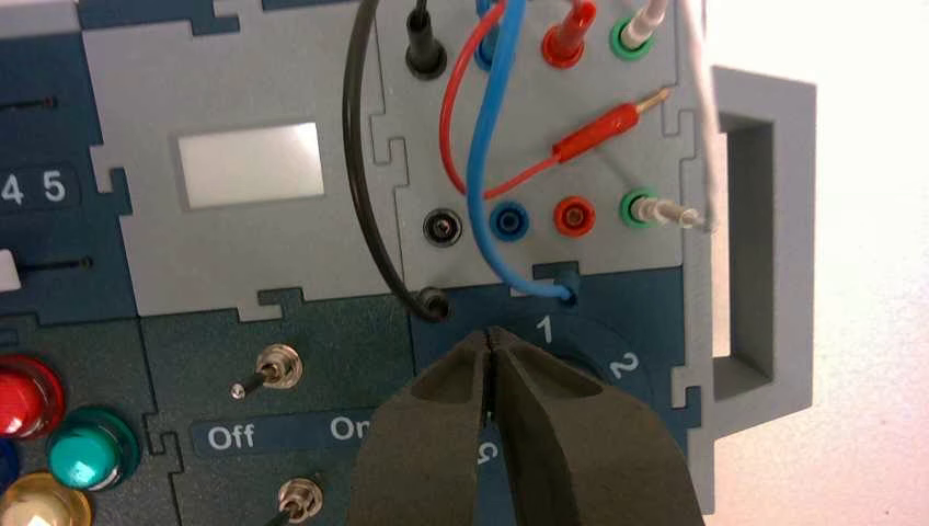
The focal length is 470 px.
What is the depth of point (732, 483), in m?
0.27
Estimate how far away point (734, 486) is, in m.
0.27
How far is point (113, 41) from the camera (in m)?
0.16
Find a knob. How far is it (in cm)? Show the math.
Position in the image: (30, 386)
Edge pixels: (32, 358), (32, 437)
Size in the image = 437 − 358 = 79 px
Real size ≈ 2.9 cm
Depth = focal length × real size / size in the image = 470 × 2.9 / 79 = 17.3 cm
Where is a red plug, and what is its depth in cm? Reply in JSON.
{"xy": [614, 123], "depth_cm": 15.0}
